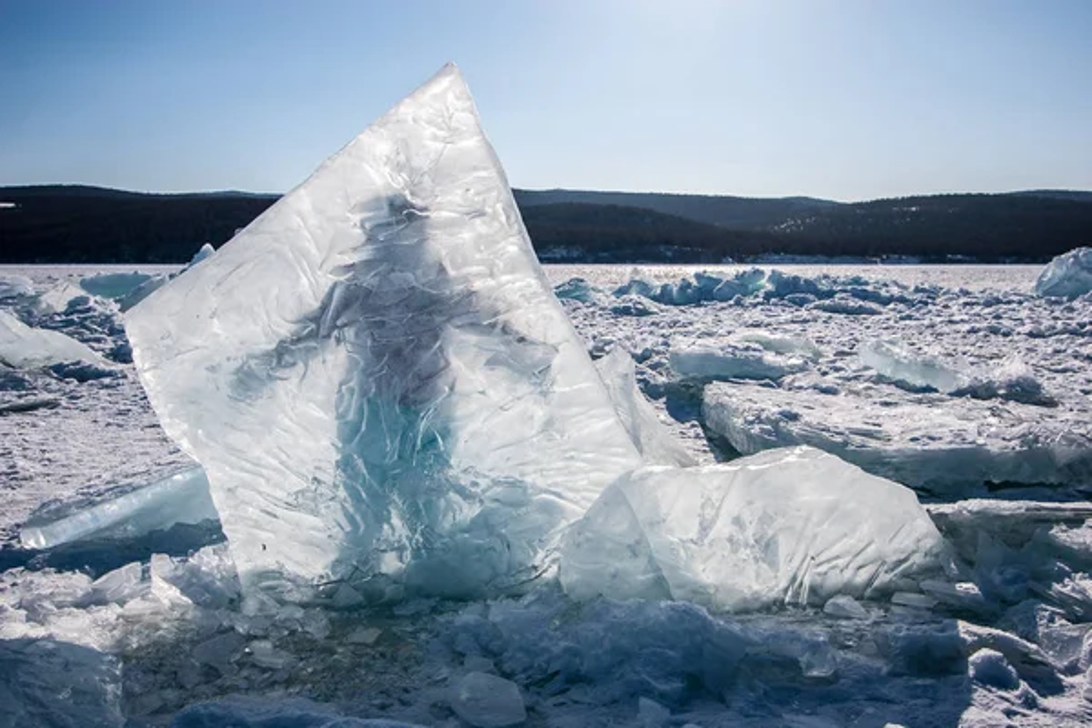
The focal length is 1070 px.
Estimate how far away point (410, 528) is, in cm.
434.8
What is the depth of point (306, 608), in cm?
426.8
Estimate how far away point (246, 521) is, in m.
4.348
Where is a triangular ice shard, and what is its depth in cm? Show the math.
Position in the image: (386, 372)
Opposite edges: (339, 153), (434, 590)
Size in pixels = √((434 − 339)² + (590 − 153)²) = 447 px
Physical size ≈ 182.0 cm
Distance from the camera = focal length × physical size ÷ size in pixels = 1070 × 182.0 ÷ 447 = 435.7 cm
